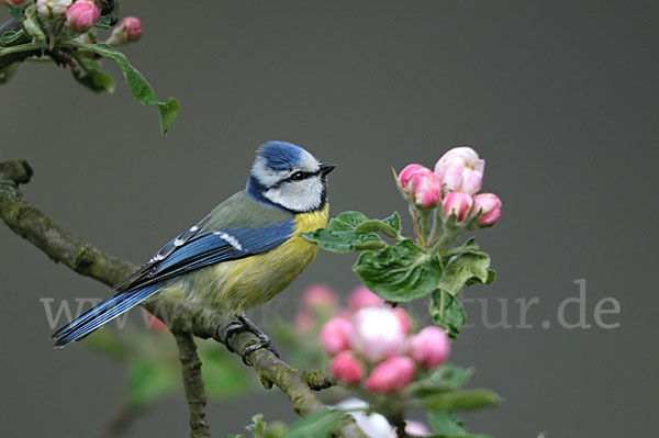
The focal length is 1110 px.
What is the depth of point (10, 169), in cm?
33.7
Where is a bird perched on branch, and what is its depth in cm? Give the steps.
Pixel: (233, 247)
Endpoints: (57, 346), (334, 166)
Size in pixels = √((334 − 57)² + (346 − 166)²) = 330 px
Actual size ≈ 11.3 cm
Depth = focal length × actual size / size in pixels = 1110 × 11.3 / 330 = 38.0 cm
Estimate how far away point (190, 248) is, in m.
0.378
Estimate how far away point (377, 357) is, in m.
0.232
